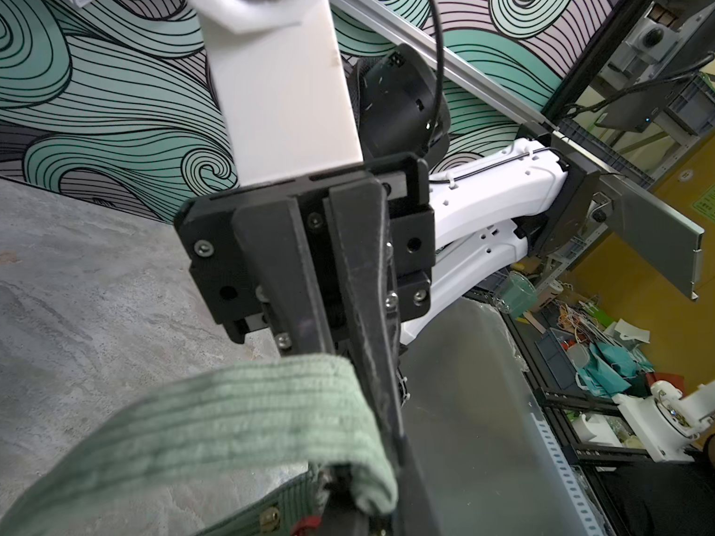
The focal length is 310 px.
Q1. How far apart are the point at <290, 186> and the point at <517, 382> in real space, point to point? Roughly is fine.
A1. around 741 millimetres

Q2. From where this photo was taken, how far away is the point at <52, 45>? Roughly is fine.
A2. around 471 millimetres

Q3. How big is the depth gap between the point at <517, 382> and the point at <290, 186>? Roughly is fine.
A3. around 571 millimetres

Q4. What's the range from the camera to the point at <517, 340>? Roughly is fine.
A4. around 821 millimetres

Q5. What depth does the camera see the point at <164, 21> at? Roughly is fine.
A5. around 464 millimetres

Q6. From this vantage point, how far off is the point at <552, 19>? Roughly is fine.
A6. around 482 millimetres

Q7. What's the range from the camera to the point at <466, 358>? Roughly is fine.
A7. around 670 millimetres

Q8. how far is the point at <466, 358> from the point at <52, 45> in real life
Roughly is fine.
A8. around 837 millimetres

